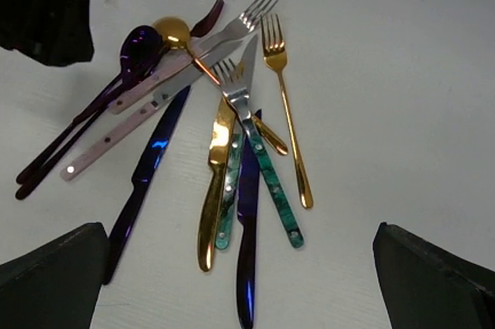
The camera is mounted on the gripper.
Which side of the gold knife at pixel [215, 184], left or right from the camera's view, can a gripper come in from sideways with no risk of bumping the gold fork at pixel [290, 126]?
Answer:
left
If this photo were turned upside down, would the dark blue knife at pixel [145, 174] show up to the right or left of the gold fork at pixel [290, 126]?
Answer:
right
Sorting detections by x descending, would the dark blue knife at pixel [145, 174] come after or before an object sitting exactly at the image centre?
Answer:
after
